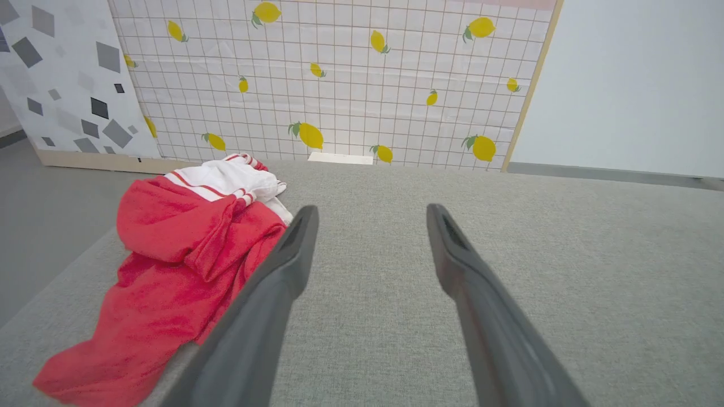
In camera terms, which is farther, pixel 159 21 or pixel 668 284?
pixel 159 21

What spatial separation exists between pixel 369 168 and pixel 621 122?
119.4 centimetres

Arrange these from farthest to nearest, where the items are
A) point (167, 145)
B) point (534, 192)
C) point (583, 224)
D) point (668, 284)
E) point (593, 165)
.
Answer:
1. point (593, 165)
2. point (167, 145)
3. point (534, 192)
4. point (583, 224)
5. point (668, 284)

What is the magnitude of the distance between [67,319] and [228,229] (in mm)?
151

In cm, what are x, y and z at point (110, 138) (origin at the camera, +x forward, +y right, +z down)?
(100.2, -94.6, -20.7)

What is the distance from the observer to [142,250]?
0.701 feet

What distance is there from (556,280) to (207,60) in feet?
3.28

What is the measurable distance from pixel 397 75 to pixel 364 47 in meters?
0.12

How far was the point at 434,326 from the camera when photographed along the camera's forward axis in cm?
20.9

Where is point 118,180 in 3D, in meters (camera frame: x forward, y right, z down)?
(1.066, -0.968, -0.050)

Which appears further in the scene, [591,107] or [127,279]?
[591,107]

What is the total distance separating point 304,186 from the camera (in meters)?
0.38

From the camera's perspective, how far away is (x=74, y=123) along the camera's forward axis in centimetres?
97.7

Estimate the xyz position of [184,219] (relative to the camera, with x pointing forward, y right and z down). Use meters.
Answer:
(0.226, -0.148, 0.022)

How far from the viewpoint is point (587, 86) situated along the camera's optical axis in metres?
0.98

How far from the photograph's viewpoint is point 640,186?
439 millimetres

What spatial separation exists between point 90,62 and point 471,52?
3.904ft

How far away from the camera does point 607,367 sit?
0.612 ft

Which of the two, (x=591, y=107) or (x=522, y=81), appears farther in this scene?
(x=591, y=107)

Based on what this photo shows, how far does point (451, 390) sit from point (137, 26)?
3.708ft

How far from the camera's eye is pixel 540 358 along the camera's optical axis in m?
0.05

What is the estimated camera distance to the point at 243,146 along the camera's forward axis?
97.7 cm

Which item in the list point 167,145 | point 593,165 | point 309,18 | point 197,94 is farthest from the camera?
point 593,165
